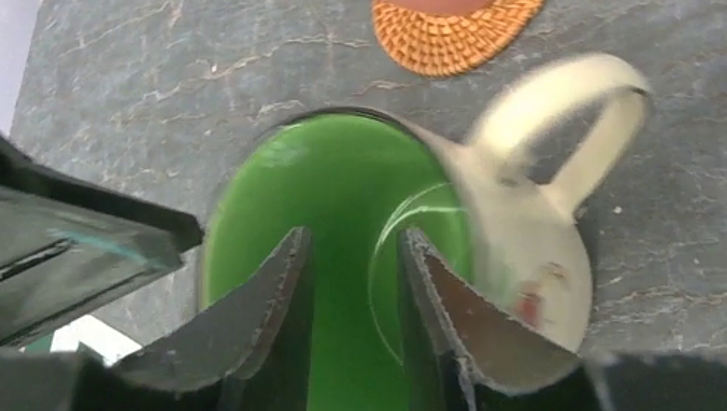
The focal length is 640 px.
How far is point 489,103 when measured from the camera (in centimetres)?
29.4

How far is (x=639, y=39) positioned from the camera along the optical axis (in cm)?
25.6

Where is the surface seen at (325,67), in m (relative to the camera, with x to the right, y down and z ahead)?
(-0.021, -0.080, 0.362)

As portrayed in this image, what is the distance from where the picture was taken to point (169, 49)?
1.524 ft

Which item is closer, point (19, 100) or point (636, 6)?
point (636, 6)

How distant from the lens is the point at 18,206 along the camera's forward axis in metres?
0.203

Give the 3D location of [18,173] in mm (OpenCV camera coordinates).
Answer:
(-140, -13, 256)

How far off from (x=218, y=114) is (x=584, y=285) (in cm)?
26.6

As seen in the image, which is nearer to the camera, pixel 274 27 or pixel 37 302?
pixel 37 302

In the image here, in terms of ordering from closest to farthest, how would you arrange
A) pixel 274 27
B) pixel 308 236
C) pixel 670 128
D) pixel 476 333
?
pixel 476 333 → pixel 308 236 → pixel 670 128 → pixel 274 27

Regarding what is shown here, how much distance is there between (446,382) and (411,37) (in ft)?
0.883

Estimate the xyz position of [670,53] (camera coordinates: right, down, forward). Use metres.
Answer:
(0.121, -0.060, 0.247)

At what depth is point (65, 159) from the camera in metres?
0.537

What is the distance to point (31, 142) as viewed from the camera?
1.907ft

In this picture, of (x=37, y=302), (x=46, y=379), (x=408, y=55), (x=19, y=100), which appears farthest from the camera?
(x=19, y=100)

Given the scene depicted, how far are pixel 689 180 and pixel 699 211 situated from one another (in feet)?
0.040

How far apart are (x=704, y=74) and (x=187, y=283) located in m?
0.313

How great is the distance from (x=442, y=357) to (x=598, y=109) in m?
0.213

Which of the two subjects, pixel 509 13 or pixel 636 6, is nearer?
pixel 636 6

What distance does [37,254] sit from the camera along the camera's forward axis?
0.207 m

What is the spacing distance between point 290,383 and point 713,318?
7.25 inches

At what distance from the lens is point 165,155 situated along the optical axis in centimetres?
44.7

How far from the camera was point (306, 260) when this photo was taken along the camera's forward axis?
0.412ft
